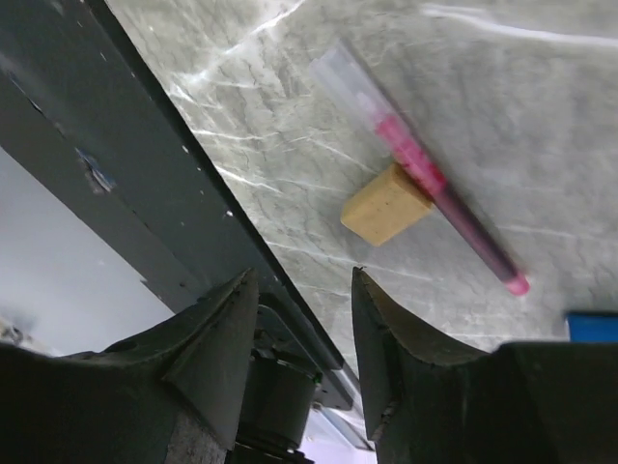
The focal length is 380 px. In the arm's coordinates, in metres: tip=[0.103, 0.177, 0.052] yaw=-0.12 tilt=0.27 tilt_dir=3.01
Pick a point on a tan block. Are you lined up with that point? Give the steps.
Tan block: at (389, 205)
Going straight down, the gripper lands at: (331, 199)
Gap right in the picture ≈ 0.027 m
Gap up in the picture ≈ 0.016 m
Picture right, in the arm's axes = (cos(yaw), sin(yaw)) = (cos(-0.12), sin(-0.12)) = (0.993, -0.120)
Picture up, in the arm's axes = (-sin(yaw), cos(yaw)) = (0.120, 0.993)
Move = gap right × picture right + gap up × picture up = 0.027 × (0.993, -0.120) + 0.016 × (0.120, 0.993) = (0.029, 0.013) m
Target = tip + move = (0.103, 0.177) + (0.029, 0.013) = (0.132, 0.190) m
Length of the move = √(0.029² + 0.013²) = 0.032 m
Lined up (within 0.02 m)? 0.032 ≥ 0.02, so no
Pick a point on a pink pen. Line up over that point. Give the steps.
Pink pen: at (344, 79)
Going straight down, the gripper lands at: (331, 199)
Gap right in the picture ≈ 0.003 m
Gap up in the picture ≈ 0.059 m
Picture right, in the arm's axes = (cos(yaw), sin(yaw)) = (cos(-0.12), sin(-0.12)) = (0.993, -0.120)
Picture up, in the arm's axes = (-sin(yaw), cos(yaw)) = (0.120, 0.993)
Move = gap right × picture right + gap up × picture up = 0.003 × (0.993, -0.120) + 0.059 × (0.120, 0.993) = (0.010, 0.058) m
Target = tip + move = (0.103, 0.177) + (0.010, 0.058) = (0.113, 0.235) m
Length of the move = √(0.010² + 0.058²) = 0.059 m
Lined up before moving (within 0.02 m)? 0.059 ≥ 0.02, so no
